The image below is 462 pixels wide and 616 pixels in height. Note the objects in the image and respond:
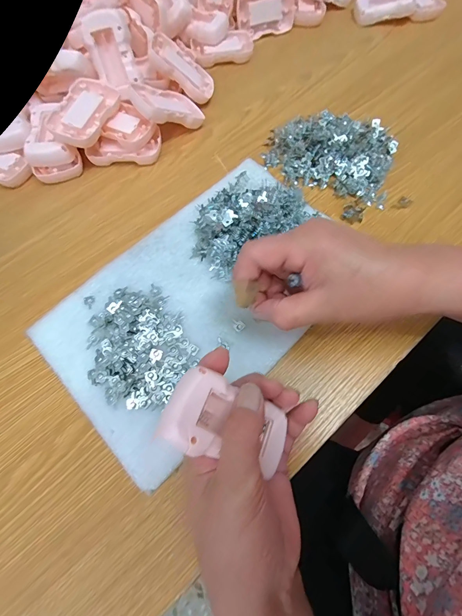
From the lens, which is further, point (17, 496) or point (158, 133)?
point (158, 133)

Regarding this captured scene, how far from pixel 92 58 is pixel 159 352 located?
1.186 feet

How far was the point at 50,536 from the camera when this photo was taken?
9.33 inches

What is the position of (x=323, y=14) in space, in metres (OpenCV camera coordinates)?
(0.148, -0.471, 0.493)

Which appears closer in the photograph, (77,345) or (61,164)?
(77,345)

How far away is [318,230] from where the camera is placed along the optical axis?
0.683ft

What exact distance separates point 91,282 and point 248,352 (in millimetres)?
174

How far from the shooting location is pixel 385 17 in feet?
1.60

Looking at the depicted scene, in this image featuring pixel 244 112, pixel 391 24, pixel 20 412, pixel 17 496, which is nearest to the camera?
pixel 17 496

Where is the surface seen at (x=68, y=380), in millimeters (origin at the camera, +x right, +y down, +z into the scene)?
(-143, 64, 272)

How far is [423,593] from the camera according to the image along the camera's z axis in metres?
0.22

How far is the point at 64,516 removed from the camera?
24.1 centimetres

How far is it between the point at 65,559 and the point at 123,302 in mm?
207

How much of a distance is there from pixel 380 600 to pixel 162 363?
27.0cm

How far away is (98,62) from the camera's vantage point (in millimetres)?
366

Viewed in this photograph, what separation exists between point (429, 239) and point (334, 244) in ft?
0.70

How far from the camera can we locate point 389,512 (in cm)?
28.4

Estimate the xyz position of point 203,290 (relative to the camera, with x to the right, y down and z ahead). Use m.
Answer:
(-0.028, -0.017, 0.303)

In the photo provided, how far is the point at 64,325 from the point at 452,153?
1.604 ft

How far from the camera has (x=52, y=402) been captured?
275 millimetres

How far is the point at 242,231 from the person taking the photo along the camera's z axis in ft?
0.99

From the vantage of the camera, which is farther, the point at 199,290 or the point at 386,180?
the point at 386,180

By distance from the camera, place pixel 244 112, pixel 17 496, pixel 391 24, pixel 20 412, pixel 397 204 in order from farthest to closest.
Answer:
pixel 391 24, pixel 244 112, pixel 397 204, pixel 20 412, pixel 17 496
